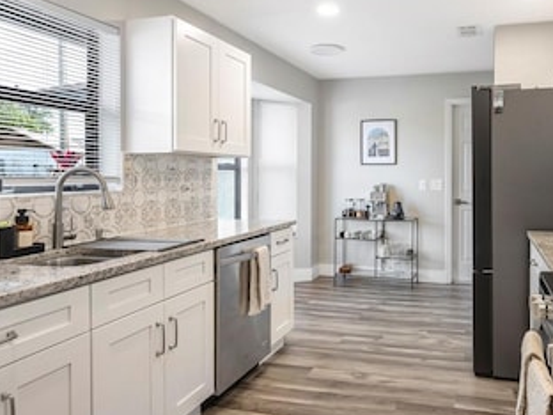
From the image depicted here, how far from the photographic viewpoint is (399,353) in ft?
10.9

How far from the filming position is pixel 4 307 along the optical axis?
1.58m

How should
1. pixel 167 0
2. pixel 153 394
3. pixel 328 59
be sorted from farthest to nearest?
pixel 328 59 > pixel 167 0 > pixel 153 394

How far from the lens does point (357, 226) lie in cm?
570

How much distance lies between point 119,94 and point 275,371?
192cm

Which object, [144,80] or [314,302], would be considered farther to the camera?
[314,302]

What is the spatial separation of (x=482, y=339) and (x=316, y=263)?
3.07 m

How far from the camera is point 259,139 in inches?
227

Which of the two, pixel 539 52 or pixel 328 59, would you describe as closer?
pixel 539 52

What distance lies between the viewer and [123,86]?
9.44 feet

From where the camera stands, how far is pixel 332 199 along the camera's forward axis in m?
5.81

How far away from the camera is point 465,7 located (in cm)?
304

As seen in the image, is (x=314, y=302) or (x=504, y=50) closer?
(x=504, y=50)

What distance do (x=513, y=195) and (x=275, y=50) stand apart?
269cm

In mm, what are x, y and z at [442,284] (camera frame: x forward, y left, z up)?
(5211, -1880, -861)

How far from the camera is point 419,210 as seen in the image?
534 cm

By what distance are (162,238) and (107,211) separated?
0.34 meters

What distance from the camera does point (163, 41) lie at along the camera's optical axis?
2.73 metres

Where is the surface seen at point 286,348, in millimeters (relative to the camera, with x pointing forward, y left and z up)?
(3569, -104, -994)

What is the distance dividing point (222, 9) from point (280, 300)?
209cm

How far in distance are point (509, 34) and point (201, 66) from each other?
237 centimetres

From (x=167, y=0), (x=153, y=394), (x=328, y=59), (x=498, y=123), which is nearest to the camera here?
(x=153, y=394)

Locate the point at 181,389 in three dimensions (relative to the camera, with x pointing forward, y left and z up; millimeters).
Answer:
(2423, 409, -829)
